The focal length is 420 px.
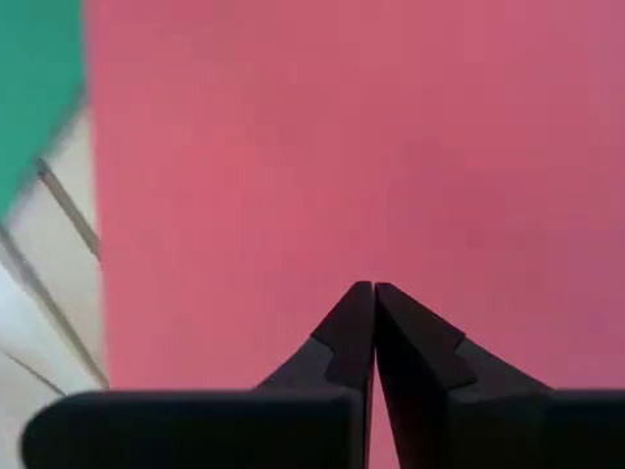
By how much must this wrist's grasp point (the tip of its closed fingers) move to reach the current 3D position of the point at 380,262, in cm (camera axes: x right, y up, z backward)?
(0.5, 1.0, -2.9)

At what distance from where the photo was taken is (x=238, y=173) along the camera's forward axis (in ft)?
0.485

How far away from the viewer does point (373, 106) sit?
13.5 cm

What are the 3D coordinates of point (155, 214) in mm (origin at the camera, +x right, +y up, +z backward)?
(-57, 7, -157)

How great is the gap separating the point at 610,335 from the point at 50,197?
0.201m

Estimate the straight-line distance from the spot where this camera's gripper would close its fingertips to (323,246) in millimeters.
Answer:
39

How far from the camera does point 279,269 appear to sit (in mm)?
146

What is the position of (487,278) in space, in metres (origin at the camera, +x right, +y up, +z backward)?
(0.055, -0.014, -0.129)

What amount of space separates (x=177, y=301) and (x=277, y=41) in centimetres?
9.7

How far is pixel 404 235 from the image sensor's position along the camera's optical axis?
0.442 ft

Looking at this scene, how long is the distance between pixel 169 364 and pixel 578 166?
0.499 feet

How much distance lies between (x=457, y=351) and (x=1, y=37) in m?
0.202

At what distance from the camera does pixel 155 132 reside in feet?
0.509

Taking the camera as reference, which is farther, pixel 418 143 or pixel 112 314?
pixel 112 314

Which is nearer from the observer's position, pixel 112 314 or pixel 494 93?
pixel 494 93

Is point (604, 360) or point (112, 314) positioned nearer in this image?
point (604, 360)

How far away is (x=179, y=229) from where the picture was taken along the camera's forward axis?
15.5 cm

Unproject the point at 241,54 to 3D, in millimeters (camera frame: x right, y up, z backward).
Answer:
(-24, 61, -145)

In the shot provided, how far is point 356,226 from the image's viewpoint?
139 mm

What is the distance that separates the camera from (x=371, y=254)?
13.8 centimetres

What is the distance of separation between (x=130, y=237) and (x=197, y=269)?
29 mm

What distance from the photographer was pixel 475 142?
5.00 inches

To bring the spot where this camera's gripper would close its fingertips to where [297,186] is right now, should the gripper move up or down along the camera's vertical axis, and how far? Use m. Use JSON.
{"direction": "up", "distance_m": 0.035}

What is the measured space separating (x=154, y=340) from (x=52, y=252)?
0.055 m

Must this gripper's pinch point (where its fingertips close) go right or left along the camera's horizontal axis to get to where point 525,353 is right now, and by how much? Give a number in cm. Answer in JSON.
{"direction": "right", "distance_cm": 4.9}
